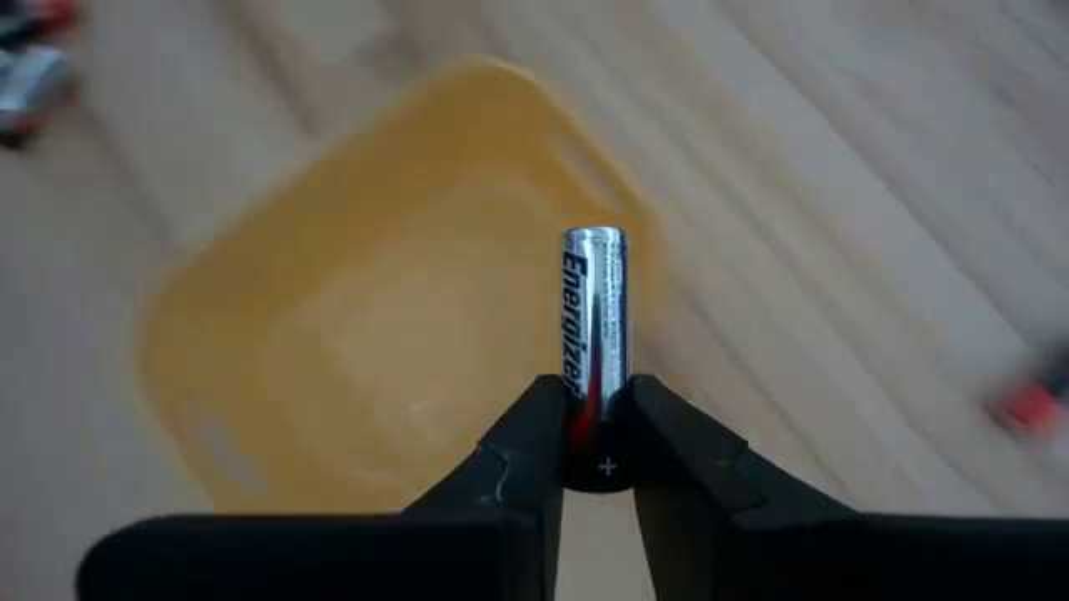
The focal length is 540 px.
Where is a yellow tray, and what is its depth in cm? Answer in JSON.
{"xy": [301, 318], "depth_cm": 22.0}
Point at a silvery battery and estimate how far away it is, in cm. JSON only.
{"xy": [595, 354], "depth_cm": 9.6}
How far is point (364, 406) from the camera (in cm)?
21.3
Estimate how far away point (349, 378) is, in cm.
21.5
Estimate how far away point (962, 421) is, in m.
0.204
